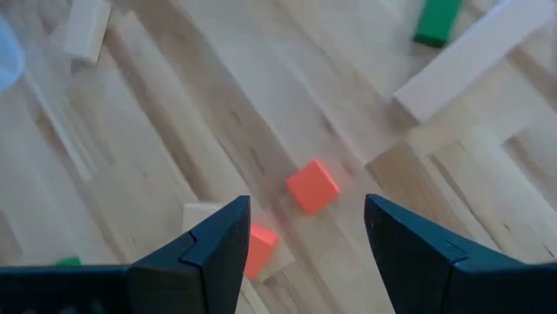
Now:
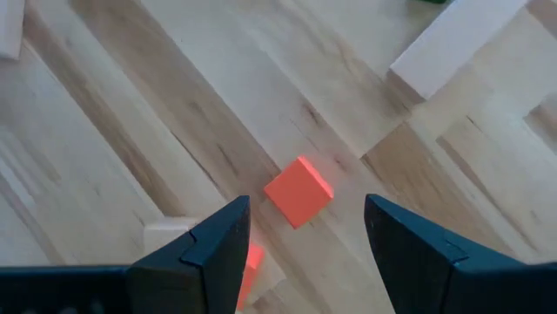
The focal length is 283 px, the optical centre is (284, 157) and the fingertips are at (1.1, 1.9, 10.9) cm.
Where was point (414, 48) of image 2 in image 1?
[415, 81]
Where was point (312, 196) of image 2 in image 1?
[322, 191]
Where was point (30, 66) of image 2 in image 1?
[104, 70]
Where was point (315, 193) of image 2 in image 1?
[325, 189]
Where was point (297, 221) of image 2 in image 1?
[309, 209]
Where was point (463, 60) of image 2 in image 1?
[453, 94]
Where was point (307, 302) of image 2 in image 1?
[311, 283]
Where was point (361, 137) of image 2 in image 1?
[366, 149]
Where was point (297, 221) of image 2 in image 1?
[309, 210]
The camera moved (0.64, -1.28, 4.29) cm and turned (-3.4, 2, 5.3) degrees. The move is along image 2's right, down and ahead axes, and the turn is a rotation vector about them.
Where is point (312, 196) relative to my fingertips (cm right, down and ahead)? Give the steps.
In image 1: (322, 191)
Lens distortion: small
With the camera's turn undone = (322, 191) rotated by (3.4, -2, -5.3) degrees = (314, 171)
Shift in y = 171 − 196 = -25 px
Pixels from centre = 171 − 157 = 14 px
Depth = (focal length × move down − pixels from centre × move ahead) ÷ shift = (283 × (-1.28) − 14 × 4.29) ÷ (-25) = (-362.24 − 60.06) ÷ (-25) = -422.3 ÷ (-25) = 16.9 cm
Right of the camera = (x − centre x) × depth ÷ focal length = (312 − 284) × 16.9 ÷ 283 = 1.7 cm
Down from the camera = (y − centre y) × depth ÷ focal length = (196 − 157) × 16.9 ÷ 283 = 2.3 cm
Offset = (right, down, depth) − fingertips = (1.7, 2.3, 16.9) − (1.1, 1.9, 10.9) = (0.6, 0.4, 6.0) cm
Between the fingers? no
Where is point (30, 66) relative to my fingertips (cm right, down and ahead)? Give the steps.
In image 1: (104, 70)
Lens distortion: small
With the camera's turn undone = (104, 70) rotated by (3.4, -2, -5.3) degrees = (78, 67)
Shift in x = 78 − 30 = 48 px
Pixels from centre = 78 − 284 = -206 px
Depth = (focal length × move right − pixels from centre × move ahead) ÷ shift = (283 × 0.64 − (-206) × 4.29) ÷ 48 = (181.12 − (-883.74)) ÷ 48 = 1064.86 ÷ 48 = 22.2 cm
Right of the camera ≈ -20.3 cm
Down from the camera ≈ -7.2 cm
Offset = (right, down, depth) − fingertips = (-20.3, -7.2, 22.2) − (1.1, 1.9, 10.9) = (-21.4, -9.1, 11.3) cm
Between the fingers? no
